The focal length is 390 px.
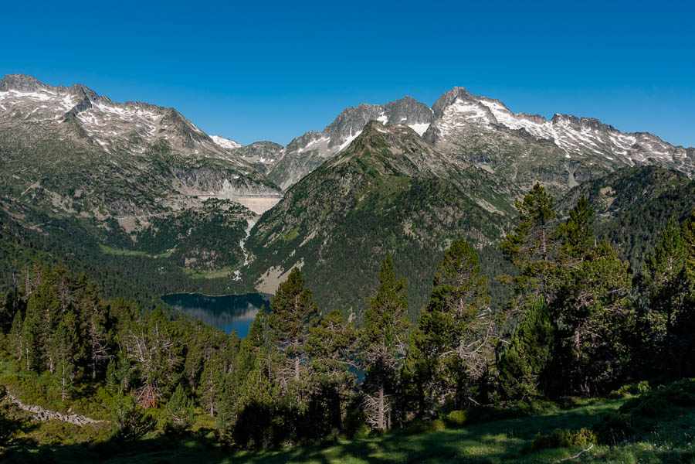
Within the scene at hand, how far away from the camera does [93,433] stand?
63.6 metres

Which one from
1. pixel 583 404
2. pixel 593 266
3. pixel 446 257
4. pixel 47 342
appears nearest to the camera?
pixel 583 404

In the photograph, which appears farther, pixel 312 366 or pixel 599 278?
pixel 312 366

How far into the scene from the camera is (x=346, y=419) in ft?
152

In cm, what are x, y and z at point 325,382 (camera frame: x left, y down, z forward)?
(279, 1905, 4909)

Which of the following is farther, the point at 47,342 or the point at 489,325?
the point at 47,342

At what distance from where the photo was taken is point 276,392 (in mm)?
49656

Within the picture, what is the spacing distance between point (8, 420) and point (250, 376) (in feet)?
120

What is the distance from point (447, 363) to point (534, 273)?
1416 centimetres

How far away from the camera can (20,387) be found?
69.9 metres

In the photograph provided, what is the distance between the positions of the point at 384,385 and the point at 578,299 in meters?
24.8

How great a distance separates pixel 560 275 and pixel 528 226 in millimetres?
6432

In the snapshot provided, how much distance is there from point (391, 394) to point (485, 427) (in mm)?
19756

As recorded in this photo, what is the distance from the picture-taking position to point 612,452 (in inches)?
602

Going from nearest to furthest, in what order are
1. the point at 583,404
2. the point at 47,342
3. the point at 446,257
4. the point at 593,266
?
the point at 583,404 < the point at 593,266 < the point at 446,257 < the point at 47,342

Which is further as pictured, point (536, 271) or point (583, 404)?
point (536, 271)

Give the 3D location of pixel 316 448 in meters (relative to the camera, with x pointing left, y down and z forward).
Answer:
(2.72, 19.22, 34.47)

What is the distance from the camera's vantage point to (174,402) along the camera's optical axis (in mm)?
65312

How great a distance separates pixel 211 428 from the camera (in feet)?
250

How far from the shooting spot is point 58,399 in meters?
71.4

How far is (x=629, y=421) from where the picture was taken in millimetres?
19219

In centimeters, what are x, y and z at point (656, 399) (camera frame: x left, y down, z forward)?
(-1798, 972, 2250)

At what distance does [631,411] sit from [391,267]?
3584 cm
